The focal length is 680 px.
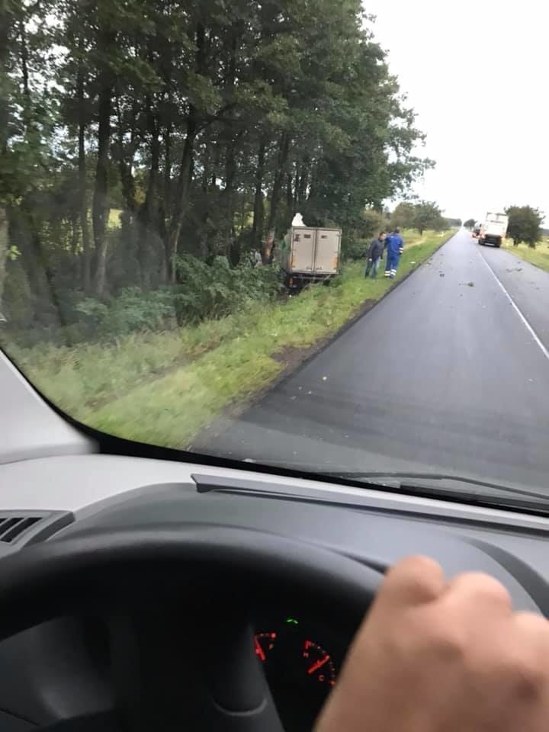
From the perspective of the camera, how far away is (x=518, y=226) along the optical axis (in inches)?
232

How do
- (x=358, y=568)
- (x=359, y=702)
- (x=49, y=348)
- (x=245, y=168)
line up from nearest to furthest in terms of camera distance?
(x=359, y=702) < (x=358, y=568) < (x=49, y=348) < (x=245, y=168)

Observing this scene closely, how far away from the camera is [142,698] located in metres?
1.81

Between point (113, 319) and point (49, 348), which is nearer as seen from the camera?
point (49, 348)

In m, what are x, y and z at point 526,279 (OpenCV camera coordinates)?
(4.56, -1.57, 12.27)

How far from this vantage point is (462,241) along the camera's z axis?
13.2 metres

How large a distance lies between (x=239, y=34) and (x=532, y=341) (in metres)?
4.68

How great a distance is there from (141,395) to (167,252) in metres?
2.58

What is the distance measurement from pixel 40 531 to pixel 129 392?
2.25 metres

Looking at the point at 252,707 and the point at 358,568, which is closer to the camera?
the point at 358,568

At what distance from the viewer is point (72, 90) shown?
606 cm

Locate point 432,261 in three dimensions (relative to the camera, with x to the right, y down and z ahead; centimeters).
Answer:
(315, -207, 1348)

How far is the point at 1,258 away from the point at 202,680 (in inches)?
142

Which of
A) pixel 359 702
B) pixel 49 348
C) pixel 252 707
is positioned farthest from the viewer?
pixel 49 348

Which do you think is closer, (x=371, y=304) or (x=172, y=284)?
(x=172, y=284)

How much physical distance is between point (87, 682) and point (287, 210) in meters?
5.38

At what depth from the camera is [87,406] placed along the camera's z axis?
396 centimetres

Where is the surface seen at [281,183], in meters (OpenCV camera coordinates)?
(0.07, -1.79, 6.65)

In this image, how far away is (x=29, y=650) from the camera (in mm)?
2211

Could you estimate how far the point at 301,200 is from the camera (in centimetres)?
679

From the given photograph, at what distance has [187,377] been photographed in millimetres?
5254

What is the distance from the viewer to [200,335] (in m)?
6.32

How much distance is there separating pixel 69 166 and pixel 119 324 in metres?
1.64
